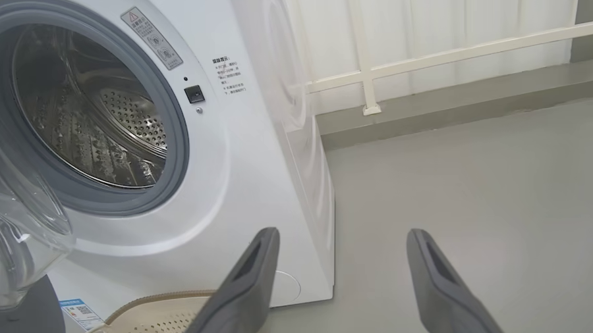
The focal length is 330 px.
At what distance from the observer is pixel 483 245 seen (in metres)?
0.672

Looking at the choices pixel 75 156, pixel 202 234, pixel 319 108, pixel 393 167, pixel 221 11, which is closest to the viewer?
pixel 221 11

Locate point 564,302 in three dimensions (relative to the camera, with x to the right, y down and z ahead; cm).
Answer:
(47.9, 23.9, 49.5)

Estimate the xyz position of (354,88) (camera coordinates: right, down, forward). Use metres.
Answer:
(0.253, -0.341, 1.461)

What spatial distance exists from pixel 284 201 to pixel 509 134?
0.937 metres

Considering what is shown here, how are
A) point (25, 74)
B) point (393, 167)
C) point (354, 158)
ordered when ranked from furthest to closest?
point (354, 158)
point (393, 167)
point (25, 74)

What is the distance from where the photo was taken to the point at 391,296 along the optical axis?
630 millimetres

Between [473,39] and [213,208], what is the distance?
49.12 inches

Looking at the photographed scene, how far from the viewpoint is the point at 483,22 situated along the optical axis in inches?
49.40

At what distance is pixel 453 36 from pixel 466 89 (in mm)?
219

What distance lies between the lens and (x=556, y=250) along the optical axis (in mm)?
598

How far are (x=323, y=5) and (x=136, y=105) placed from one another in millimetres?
822

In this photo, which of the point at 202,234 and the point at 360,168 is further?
the point at 360,168

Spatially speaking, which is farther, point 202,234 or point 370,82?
point 370,82

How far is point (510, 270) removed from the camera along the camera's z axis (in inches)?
23.27

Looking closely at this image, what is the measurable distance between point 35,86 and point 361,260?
77.4 centimetres

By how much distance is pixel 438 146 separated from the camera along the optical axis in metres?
1.139

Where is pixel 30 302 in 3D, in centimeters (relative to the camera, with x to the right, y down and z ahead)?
(-34.4, 17.6, 42.5)

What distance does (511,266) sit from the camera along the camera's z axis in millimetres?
601

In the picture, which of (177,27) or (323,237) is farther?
(323,237)

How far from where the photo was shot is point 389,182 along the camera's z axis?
1.026 metres

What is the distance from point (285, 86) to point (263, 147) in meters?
0.168

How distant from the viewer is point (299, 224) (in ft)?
1.839
